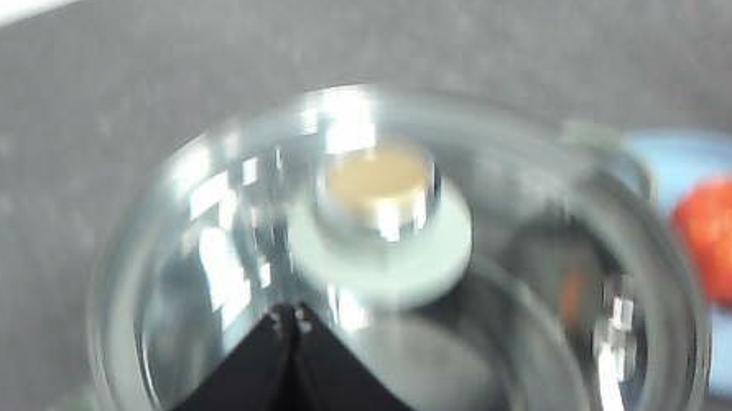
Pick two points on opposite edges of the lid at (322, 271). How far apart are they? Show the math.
Physical size ≈ 24.5 cm
Endpoints: (103, 264), (695, 285)
Apparent size = √((695 − 103)² + (285 − 264)²) = 592 px
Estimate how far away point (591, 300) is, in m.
0.33
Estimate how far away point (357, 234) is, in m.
0.26
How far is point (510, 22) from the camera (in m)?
0.68
